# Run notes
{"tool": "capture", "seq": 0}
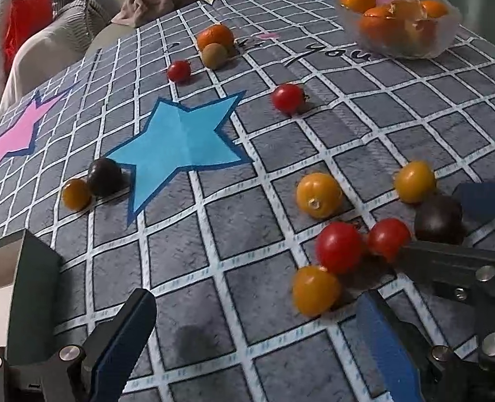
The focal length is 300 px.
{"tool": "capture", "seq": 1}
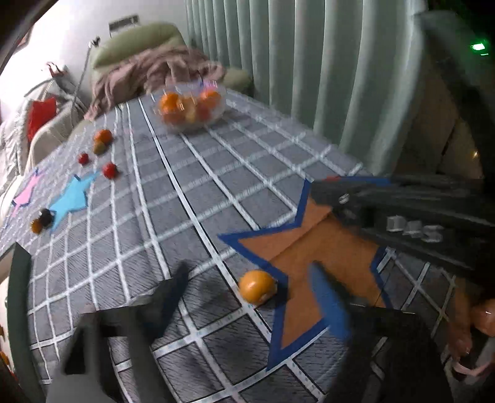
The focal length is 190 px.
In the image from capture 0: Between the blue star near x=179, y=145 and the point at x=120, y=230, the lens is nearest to the point at x=120, y=230.
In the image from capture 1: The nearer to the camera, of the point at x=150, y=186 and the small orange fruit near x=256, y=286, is the small orange fruit near x=256, y=286.
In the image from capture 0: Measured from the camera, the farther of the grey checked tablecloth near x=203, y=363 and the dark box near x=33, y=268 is the dark box.
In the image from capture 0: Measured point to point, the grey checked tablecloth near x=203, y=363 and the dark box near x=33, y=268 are 0.119 m apart.
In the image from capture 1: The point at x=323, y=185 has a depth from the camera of 0.124 m.
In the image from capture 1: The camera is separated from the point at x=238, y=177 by 0.194 m.
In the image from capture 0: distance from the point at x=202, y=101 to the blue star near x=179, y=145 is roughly 0.055 m
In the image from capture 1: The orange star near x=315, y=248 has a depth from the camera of 0.140 m.
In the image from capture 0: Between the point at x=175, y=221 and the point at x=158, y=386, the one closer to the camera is the point at x=158, y=386.
